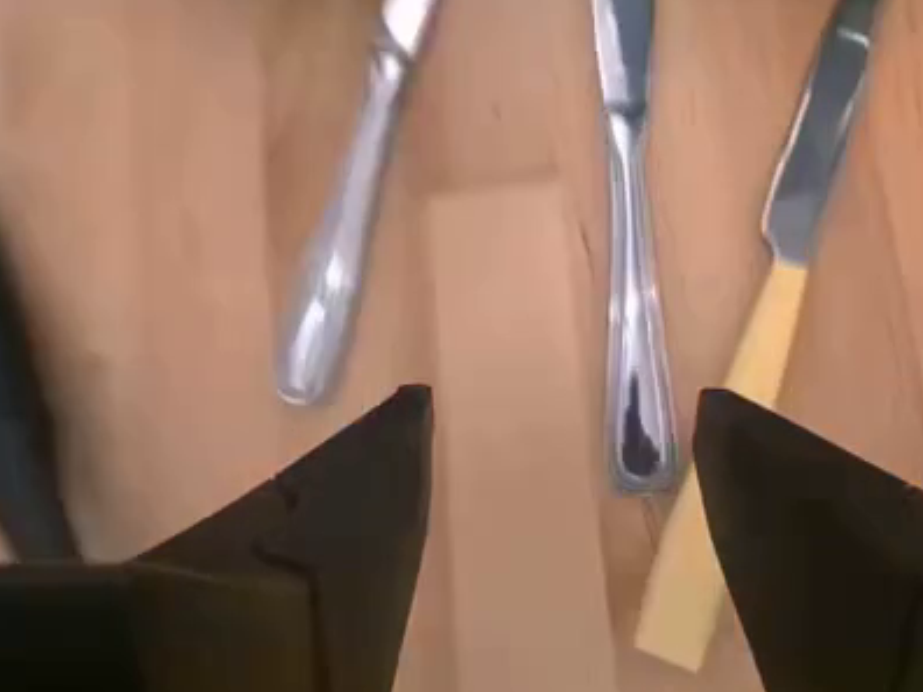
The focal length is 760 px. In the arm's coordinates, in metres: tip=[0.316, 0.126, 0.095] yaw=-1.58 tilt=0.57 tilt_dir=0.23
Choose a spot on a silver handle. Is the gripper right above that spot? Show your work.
Silver handle: at (637, 392)
Going straight down, the gripper lands at: (597, 424)
Offset right in the picture ≈ 0.012 m
Offset up in the picture ≈ 0.008 m
Picture right, in the arm's axes = (cos(yaw), sin(yaw)) = (cos(-1.58), sin(-1.58)) = (-0.009, -1.000)
Picture up, in the arm's axes = (-sin(yaw), cos(yaw)) = (1.000, -0.009)
Move = offset right · picture right + offset up · picture up = 0.012 · (-0.009, -1.000) + 0.008 · (1.000, -0.009) = (0.008, -0.012) m
Target = tip + move = (0.316, 0.126) + (0.008, -0.012) = (0.324, 0.114) m
Distance to move = √(0.008² + (-0.012)²) = 0.014 m
Lined up (within 0.02 m)? 0.014 < 0.02, so yes
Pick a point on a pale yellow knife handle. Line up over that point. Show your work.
Pale yellow knife handle: at (684, 588)
Going straight down, the gripper lands at: (597, 424)
Offset right in the picture ≈ 0.022 m
Offset up in the picture ≈ -0.045 m
Picture right, in the arm's axes = (cos(yaw), sin(yaw)) = (cos(-1.58), sin(-1.58)) = (-0.009, -1.000)
Picture up, in the arm's axes = (-sin(yaw), cos(yaw)) = (1.000, -0.009)
Move = offset right · picture right + offset up · picture up = 0.022 · (-0.009, -1.000) + (-0.045) · (1.000, -0.009) = (-0.045, -0.022) m
Target = tip + move = (0.316, 0.126) + (-0.045, -0.022) = (0.271, 0.104) m
Distance to move = √((-0.045)² + (-0.022)²) = 0.050 m
Lined up before moving (within 0.02 m)? 0.050 ≥ 0.02, so no
